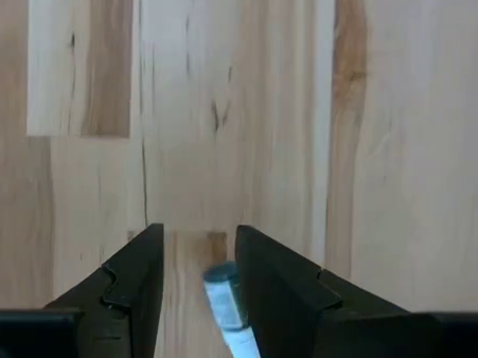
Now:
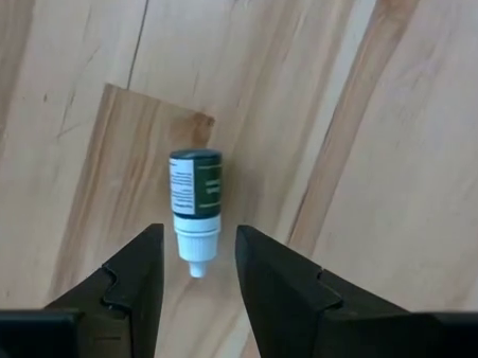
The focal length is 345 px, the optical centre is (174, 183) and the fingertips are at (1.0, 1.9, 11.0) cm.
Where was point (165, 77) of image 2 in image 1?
[175, 212]
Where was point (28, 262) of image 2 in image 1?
out of view
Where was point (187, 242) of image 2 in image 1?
[238, 351]
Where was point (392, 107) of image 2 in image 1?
[375, 178]
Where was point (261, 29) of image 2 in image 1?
[243, 148]
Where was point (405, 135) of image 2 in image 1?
[395, 197]
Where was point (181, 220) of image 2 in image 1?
[230, 334]
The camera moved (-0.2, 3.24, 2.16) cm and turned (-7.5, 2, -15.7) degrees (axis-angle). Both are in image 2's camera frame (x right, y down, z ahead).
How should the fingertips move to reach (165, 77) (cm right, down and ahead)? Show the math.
In image 1: (175, 212)
Lens distortion: small
With the camera's turn undone = (175, 212) rotated by (7.5, -2, 15.7) degrees = (161, 165)
Shift in y = 165 − 77 = 88 px
Pixels from centre = 165 − 183 = -18 px
Depth = (focal length × move down − pixels from centre × move ahead) / shift = (345 × 3.24 − (-18) × 2.16) / 88 = (1117.8 − (-38.88)) / 88 = 1156.68 / 88 = 13.1 cm
Right of the camera = (x − centre x) × depth / focal length = (165 − 174) × 13.1 / 345 = -0.3 cm
Down from the camera = (y − centre y) × depth / focal length = (77 − 183) × 13.1 / 345 = -4.0 cm
From the fingertips = (right, down, depth) − fingertips = (-0.3, -4.0, 13.1) − (1.0, 1.9, 11.0) = (-1.3, -5.9, 2.1) cm
Would the fingertips close on that exact spot? no
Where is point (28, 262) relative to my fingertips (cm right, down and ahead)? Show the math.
In image 1: out of view, so can't triangulate
Depth ≈ 13.9 cm
Right of the camera = (x − centre x) × depth / focal length = (28 − 174) × 13.9 / 345 = -5.9 cm
Down from the camera = (y − centre y) × depth / focal length = (262 − 183) × 13.9 / 345 = 3.2 cm
From the fingertips = (right, down, depth) − fingertips = (-5.9, 3.2, 13.9) − (1.0, 1.9, 11.0) = (-6.9, 1.3, 2.9) cm
Would the fingertips close on that exact spot? no
